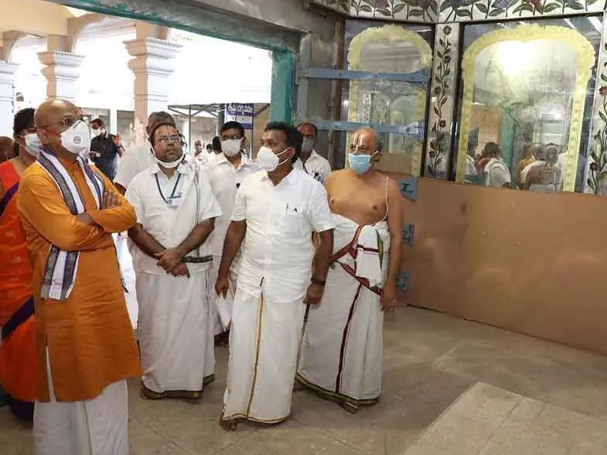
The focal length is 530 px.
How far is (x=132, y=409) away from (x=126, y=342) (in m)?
0.99

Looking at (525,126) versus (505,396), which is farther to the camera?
(525,126)

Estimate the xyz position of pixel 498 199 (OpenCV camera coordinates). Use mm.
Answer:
(1840, -263, 5012)

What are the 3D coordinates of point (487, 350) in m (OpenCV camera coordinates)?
(1.55, 1.04, 4.48)

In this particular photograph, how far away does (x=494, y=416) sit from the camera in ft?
7.70

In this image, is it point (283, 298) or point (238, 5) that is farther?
point (238, 5)

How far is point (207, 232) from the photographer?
10.7 ft

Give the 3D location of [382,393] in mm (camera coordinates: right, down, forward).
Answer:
(537, 1130, 3623)

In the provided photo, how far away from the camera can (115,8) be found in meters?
3.63

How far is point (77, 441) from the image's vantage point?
2466 mm

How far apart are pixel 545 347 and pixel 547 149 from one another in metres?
1.82

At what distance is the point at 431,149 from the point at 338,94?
1.14 meters

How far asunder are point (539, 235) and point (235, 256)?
2.91 metres

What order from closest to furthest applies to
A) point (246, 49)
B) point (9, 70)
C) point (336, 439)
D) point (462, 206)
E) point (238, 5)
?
point (336, 439) → point (238, 5) → point (462, 206) → point (9, 70) → point (246, 49)

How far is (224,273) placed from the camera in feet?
10.4

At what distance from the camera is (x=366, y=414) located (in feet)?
10.9

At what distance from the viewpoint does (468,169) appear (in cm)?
544

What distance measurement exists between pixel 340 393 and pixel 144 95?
6326 millimetres

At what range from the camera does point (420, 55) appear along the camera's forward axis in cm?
542

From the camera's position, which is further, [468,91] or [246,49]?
[246,49]

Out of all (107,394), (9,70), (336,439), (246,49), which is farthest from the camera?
(246,49)

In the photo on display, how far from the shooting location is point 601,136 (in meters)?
4.66

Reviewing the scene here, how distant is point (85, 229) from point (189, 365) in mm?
1412
